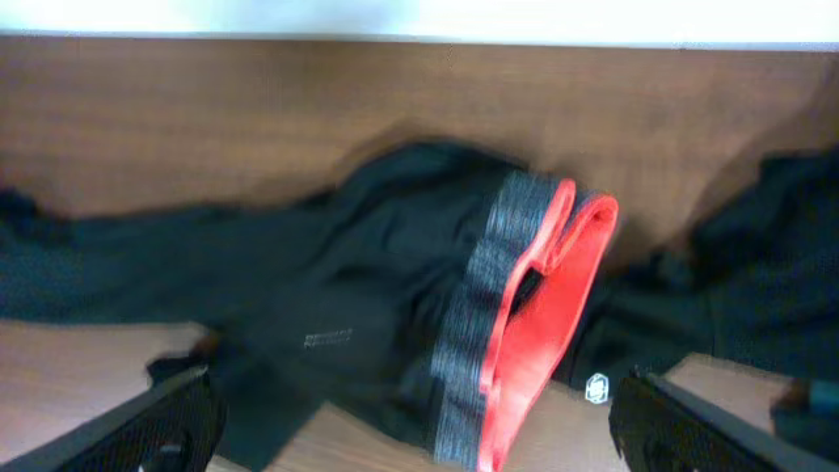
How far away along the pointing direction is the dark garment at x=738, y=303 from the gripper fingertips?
I'd say 17.2 cm.
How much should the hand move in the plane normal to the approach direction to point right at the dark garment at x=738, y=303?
It's 22.0 cm right and 9.1 cm down in the gripper's frame.
